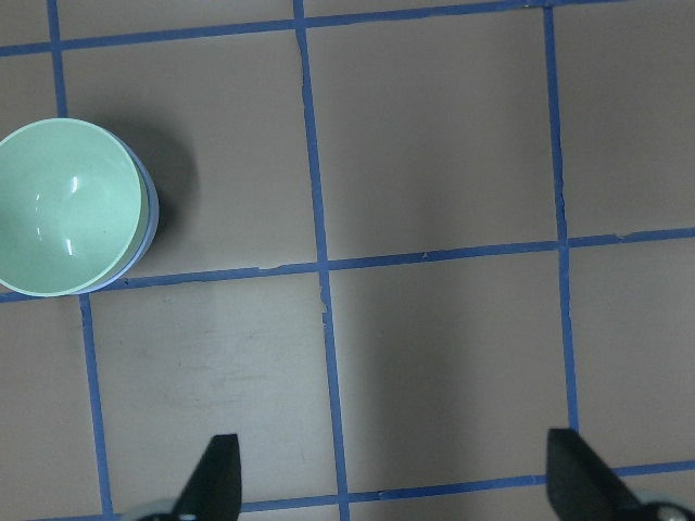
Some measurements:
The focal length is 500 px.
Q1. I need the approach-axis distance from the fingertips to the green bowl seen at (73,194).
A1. around 33.5 centimetres

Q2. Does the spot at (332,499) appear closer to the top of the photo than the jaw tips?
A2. no

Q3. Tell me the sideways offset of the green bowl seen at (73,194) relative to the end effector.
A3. 28.3 centimetres left

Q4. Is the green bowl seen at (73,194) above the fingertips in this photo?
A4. yes

